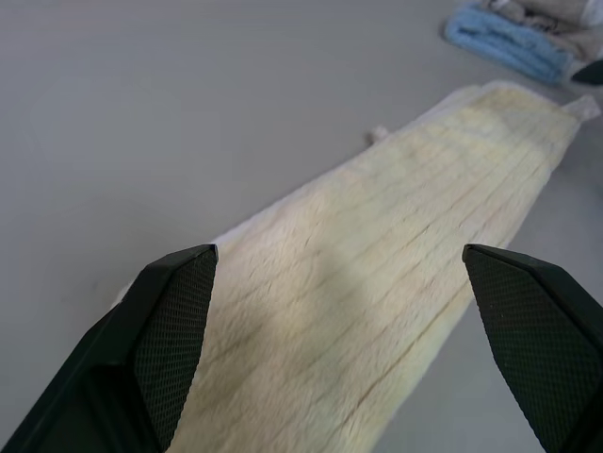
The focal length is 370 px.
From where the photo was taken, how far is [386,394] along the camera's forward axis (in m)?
0.159

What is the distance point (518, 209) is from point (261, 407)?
239mm

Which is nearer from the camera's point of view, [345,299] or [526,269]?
[526,269]

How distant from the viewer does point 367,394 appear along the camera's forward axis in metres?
0.157

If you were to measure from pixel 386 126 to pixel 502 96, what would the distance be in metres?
0.170

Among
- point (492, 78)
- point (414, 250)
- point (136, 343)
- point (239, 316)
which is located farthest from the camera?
point (492, 78)

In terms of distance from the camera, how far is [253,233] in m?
0.203

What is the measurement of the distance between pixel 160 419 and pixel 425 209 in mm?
210

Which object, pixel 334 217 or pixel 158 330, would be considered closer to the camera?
pixel 158 330

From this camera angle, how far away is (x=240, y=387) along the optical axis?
14.6cm

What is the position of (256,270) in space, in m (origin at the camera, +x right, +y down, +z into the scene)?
(-0.022, 0.021, 0.183)

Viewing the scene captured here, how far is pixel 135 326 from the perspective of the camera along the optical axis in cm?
6.3

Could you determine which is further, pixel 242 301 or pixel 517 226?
pixel 517 226

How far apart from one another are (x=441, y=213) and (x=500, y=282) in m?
0.163

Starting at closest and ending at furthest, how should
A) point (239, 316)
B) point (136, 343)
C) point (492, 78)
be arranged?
point (136, 343) → point (239, 316) → point (492, 78)

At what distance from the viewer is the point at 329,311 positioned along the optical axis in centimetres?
17.7

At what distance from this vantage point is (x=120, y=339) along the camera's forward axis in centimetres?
6.1

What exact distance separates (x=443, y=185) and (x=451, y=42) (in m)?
0.330

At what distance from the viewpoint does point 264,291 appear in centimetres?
17.6

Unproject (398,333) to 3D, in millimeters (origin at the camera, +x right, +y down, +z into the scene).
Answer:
(46, 51, 177)

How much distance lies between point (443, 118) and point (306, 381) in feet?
0.842

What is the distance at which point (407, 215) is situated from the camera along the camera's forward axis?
0.233 meters

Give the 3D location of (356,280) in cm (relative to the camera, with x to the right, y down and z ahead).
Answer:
(2.8, 2.7, 19.1)
